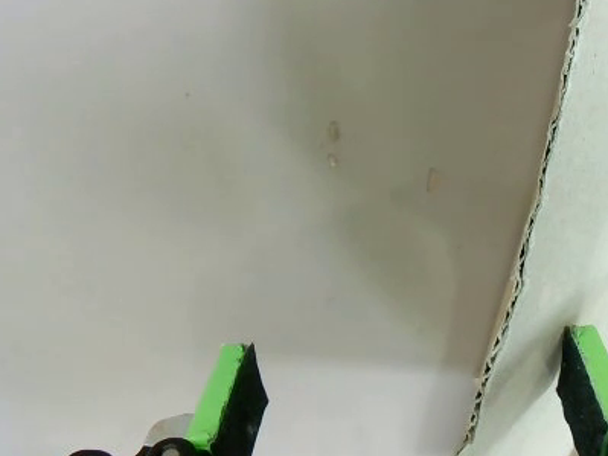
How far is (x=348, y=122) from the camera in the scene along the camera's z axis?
0.858 feet

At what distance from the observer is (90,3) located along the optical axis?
0.767 ft

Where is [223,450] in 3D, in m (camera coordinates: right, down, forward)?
(-0.018, 0.047, 0.109)

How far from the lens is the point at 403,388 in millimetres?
325

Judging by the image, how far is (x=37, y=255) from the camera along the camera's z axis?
281mm

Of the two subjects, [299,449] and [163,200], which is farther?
[299,449]

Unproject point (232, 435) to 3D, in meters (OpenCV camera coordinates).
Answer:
(-0.016, 0.046, 0.116)

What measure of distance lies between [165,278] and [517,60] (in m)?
0.214

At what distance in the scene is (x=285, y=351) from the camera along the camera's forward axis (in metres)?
0.310

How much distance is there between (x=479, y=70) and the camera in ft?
0.834

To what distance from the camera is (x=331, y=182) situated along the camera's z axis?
0.896ft

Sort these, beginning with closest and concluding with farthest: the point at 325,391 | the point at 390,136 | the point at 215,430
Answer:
the point at 215,430 → the point at 390,136 → the point at 325,391

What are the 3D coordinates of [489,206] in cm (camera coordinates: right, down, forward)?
(9.8, -1.1, 28.2)

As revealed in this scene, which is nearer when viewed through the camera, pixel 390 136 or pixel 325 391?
pixel 390 136

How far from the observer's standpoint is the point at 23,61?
24.2cm

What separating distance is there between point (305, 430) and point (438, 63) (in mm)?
232

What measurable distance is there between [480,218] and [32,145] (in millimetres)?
238

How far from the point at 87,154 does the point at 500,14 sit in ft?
0.709

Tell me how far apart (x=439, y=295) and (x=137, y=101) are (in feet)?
0.623

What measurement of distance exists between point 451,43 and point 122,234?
19.1 cm

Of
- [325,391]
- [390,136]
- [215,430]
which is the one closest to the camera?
[215,430]

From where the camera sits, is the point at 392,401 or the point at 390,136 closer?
the point at 390,136

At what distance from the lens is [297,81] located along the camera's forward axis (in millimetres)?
253
